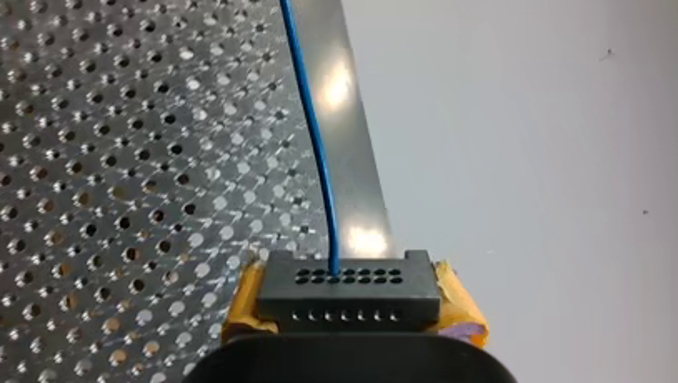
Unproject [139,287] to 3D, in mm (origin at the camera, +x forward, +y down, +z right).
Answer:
(314, 60, -125)

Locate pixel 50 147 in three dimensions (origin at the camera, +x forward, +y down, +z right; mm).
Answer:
(307, -27, -175)

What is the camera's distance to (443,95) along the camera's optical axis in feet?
3.343

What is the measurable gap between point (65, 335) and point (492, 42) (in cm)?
100.1

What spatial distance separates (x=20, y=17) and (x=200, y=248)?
177mm

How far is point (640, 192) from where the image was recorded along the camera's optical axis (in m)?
1.159

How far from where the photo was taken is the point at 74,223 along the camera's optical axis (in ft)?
1.004

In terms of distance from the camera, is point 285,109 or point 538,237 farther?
point 538,237

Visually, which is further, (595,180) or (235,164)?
(595,180)

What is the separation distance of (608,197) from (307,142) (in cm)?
100.7

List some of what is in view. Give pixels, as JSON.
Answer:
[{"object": "black blocky connector", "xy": [350, 287]}]

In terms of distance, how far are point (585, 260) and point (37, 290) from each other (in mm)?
1072

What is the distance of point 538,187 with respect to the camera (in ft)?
3.540

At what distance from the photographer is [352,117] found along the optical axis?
0.357 metres

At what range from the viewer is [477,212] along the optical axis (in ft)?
3.346

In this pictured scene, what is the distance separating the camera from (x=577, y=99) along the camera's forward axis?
1.133 m

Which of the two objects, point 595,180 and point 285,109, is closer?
point 285,109

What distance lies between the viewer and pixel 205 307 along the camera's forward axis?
12.61 inches
